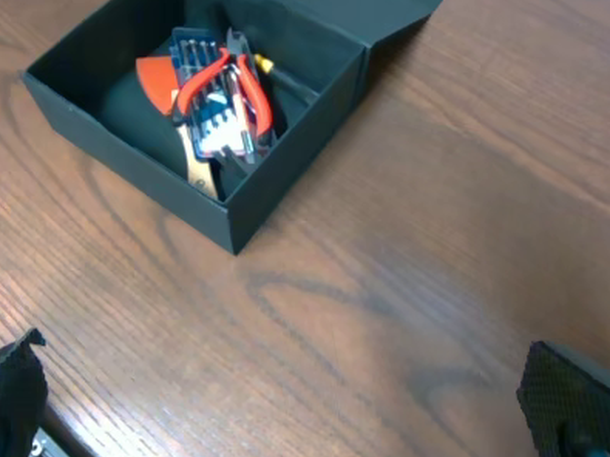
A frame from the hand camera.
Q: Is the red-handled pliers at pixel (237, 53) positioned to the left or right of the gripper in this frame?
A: Left.
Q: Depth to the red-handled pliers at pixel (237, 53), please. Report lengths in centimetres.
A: 43.6 cm.
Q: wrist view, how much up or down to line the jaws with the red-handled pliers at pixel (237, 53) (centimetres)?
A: Up 0.6 cm.
